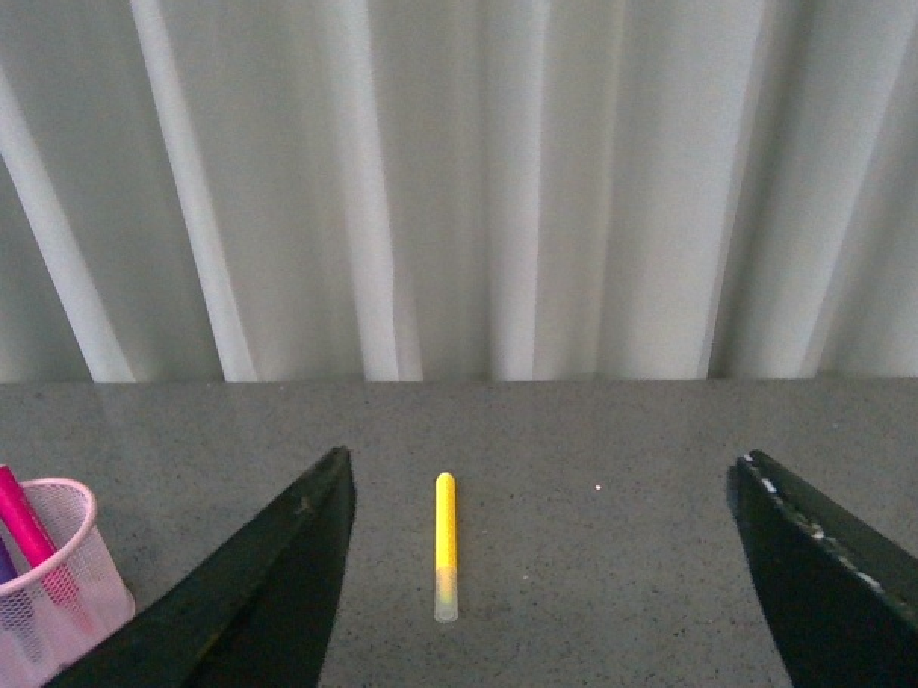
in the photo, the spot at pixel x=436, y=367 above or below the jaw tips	above
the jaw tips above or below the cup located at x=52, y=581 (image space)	above
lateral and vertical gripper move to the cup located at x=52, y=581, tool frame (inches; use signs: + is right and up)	-9.8, -8.5
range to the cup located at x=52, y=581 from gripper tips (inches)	14.1
